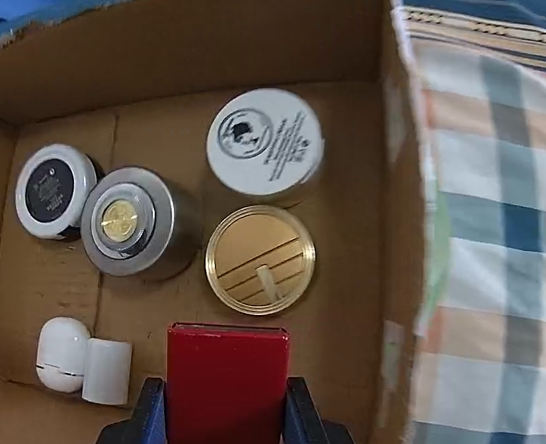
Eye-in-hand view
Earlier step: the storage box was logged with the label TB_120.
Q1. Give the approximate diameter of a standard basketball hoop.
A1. About 46 cm (18 inches)

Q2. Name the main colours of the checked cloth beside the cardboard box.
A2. White, blue and peach

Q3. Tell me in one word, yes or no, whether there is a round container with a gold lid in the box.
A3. Yes

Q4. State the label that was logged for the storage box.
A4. TB_120

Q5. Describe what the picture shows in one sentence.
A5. A gripper holds a red rectangular object over an open cardboard box containing several round containers and a small white item, with a checked cloth alongside.

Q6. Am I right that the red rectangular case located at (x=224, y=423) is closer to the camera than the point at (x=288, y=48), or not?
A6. Yep.

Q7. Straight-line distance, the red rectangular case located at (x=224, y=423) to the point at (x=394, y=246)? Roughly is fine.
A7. 137 millimeters.

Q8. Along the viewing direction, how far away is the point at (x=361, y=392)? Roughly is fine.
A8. 230 millimeters.

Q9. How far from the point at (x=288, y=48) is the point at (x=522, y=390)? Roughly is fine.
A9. 254 millimeters.

